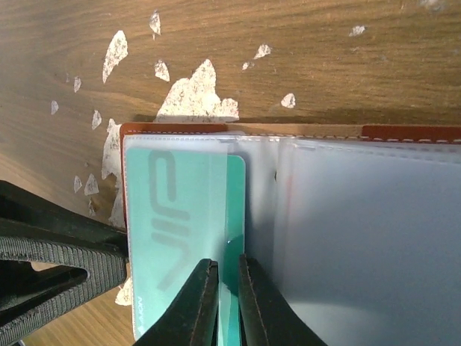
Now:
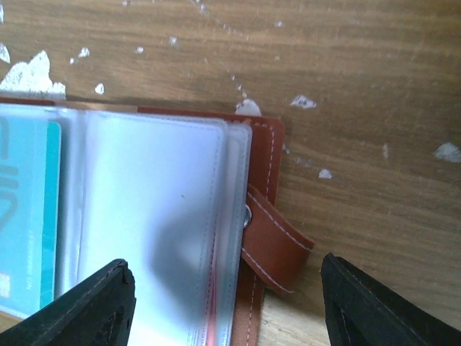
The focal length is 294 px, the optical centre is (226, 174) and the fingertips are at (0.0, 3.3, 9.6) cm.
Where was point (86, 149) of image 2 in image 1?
[277, 189]
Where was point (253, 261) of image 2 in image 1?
out of view
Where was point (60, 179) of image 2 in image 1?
[246, 228]
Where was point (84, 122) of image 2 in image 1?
[271, 152]
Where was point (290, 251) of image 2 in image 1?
out of view
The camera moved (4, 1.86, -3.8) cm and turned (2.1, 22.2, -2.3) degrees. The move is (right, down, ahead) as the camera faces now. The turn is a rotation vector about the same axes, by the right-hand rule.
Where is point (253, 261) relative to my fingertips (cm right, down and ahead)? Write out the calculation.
Same point in image 1: out of view, so can't triangulate
Depth by eye ~ 10.2 cm
Right of the camera = (x - centre x) * depth / focal length = (253 - 226) * 10.2 / 294 = 0.9 cm
Down from the camera = (y - centre y) * depth / focal length = (261 - 174) * 10.2 / 294 = 3.0 cm
From the fingertips = (right, down, depth) - fingertips = (0.9, 3.0, 10.2) - (0.0, 3.3, 9.6) = (0.9, -0.3, 0.6) cm
Is that point where the fingertips would close? maybe
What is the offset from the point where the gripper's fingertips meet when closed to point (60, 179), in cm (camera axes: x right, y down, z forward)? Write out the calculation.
Same point in image 1: (246, 228)
Lens distortion: small
Without the rotation = (246, 228) rotated by (-2.1, -22.2, 2.3) degrees = (126, 241)
Shift in x = 126 - 60 = 66 px
Pixels from centre = 126 - 226 = -100 px
Depth = (focal length * move right - pixels from centre * move ahead) / shift = (294 * 4 - (-100) * (-3.8)) / 66 = (1176 - 380) / 66 = 796 / 66 = 12.1 cm
Right of the camera = (x - centre x) * depth / focal length = (60 - 226) * 12.1 / 294 = -6.8 cm
Down from the camera = (y - centre y) * depth / focal length = (179 - 174) * 12.1 / 294 = 0.2 cm
From the fingertips = (right, down, depth) - fingertips = (-6.8, 0.2, 12.1) - (0.0, 3.3, 9.6) = (-6.8, -3.1, 2.5) cm
Is that point where the fingertips would close? no
